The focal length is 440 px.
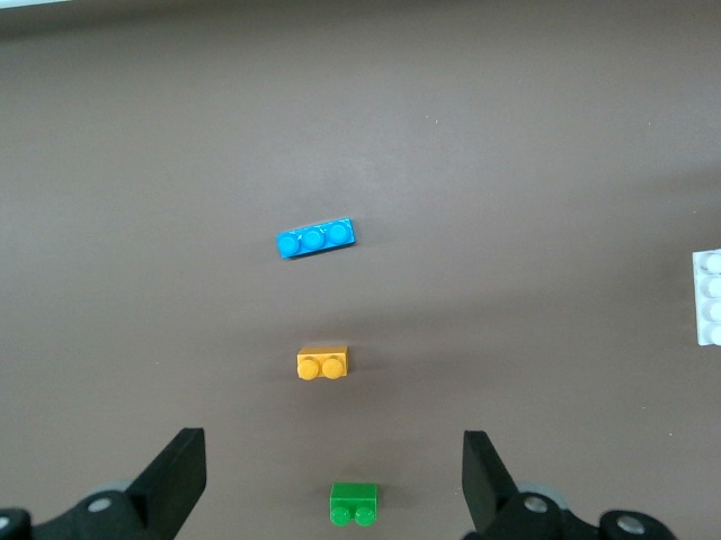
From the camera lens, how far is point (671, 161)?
562 millimetres

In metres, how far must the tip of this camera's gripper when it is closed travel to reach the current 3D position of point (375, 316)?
0.429

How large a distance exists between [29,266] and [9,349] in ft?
0.406

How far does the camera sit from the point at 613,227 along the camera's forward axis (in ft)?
1.877

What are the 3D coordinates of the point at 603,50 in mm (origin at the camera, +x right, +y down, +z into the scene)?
(303, -285, 548)

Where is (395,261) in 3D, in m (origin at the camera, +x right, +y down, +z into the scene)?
(0.043, -0.018, 0.583)

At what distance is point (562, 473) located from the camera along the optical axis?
0.608 m

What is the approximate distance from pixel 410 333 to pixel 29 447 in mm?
570

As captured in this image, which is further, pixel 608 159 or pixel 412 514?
pixel 412 514

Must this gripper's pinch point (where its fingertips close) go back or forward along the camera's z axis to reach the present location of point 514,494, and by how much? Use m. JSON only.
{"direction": "back", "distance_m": 0.052}

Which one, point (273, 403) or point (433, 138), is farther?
point (273, 403)

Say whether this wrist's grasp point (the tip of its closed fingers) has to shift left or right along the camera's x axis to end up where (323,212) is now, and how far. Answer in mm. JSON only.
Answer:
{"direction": "left", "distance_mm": 43}

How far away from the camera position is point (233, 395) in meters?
0.608

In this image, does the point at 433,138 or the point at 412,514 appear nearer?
the point at 433,138

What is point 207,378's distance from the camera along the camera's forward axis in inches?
23.88

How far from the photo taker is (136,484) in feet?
0.440

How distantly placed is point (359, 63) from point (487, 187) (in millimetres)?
229

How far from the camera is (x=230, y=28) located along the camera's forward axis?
555 millimetres

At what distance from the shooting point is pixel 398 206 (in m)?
0.575

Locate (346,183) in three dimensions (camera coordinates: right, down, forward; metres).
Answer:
(-0.023, -0.120, 0.574)

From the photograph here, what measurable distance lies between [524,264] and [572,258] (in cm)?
6.5

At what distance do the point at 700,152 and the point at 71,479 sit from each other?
0.975 metres

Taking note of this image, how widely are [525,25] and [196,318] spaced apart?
57.7cm

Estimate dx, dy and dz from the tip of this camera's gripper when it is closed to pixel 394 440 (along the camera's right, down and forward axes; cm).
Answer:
(5.3, 17.0, 44.5)

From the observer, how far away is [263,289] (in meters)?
0.592
